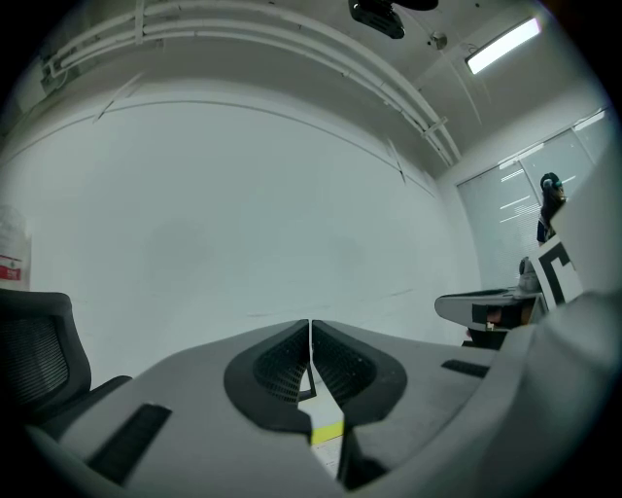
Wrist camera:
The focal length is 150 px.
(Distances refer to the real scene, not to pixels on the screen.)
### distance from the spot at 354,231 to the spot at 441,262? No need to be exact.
1213mm.

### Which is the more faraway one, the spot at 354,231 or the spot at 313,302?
The spot at 354,231.

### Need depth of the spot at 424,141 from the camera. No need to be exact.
1999mm.

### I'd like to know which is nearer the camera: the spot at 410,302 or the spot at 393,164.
The spot at 410,302.

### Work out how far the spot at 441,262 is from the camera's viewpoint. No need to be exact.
1195mm.

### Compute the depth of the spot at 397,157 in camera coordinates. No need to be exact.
1298mm.

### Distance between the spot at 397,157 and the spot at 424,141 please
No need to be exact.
1754mm.

